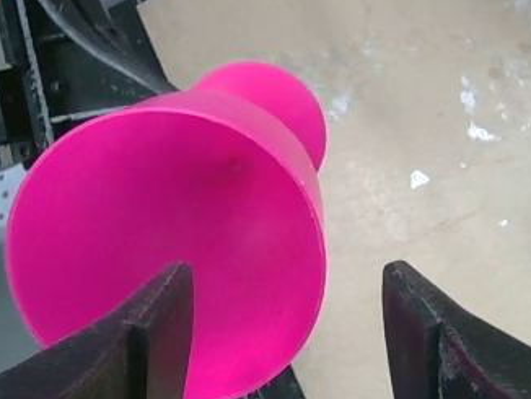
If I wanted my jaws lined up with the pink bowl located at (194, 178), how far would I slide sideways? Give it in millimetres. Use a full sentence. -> With respect to the gripper tips, the lateral displacement of the pink bowl located at (194, 178) is 28 mm left.
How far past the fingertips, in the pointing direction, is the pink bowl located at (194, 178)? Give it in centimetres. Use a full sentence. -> The forward distance from the fingertips along the gripper's axis to the pink bowl located at (194, 178) is 4.7 cm.
